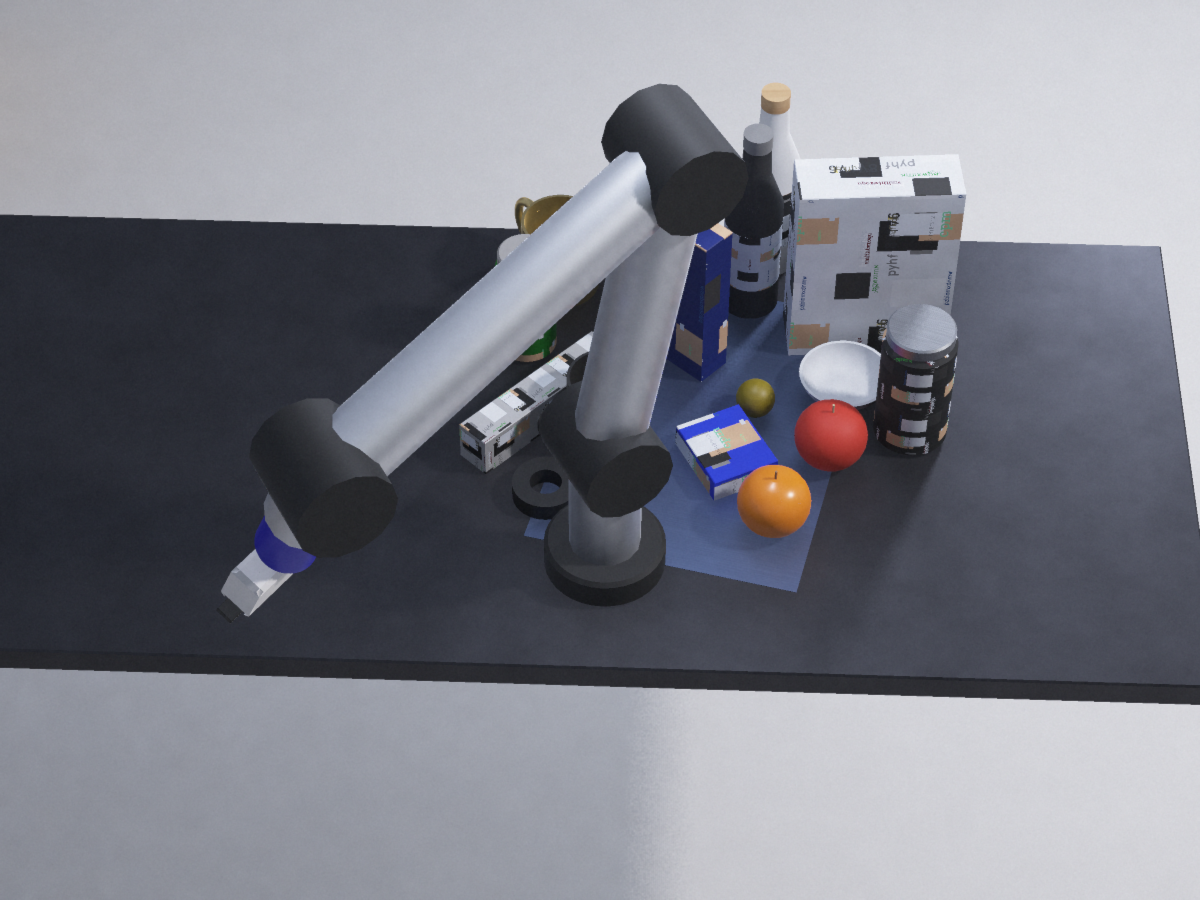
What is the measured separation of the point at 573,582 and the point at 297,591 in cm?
26.8

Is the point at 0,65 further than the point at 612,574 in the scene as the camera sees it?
Yes

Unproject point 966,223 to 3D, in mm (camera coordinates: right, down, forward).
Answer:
(550, -340, 4315)

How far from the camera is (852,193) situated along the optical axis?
282.4 cm

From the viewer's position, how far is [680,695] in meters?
3.712

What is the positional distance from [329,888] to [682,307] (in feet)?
3.288

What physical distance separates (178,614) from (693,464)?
1.737 feet

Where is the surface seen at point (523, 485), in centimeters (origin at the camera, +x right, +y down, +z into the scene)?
(-7.5, 3.5, 283.2)

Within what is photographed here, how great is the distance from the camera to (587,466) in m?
2.618

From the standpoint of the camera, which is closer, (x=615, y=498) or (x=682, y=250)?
(x=682, y=250)

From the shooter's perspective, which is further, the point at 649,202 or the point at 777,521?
the point at 777,521

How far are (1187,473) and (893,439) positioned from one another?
296 mm

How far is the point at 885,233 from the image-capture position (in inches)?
112.51

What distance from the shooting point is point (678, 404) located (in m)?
2.932

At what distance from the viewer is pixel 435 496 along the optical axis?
2.847 metres

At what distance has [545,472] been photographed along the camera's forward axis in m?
2.849

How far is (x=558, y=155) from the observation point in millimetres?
4415
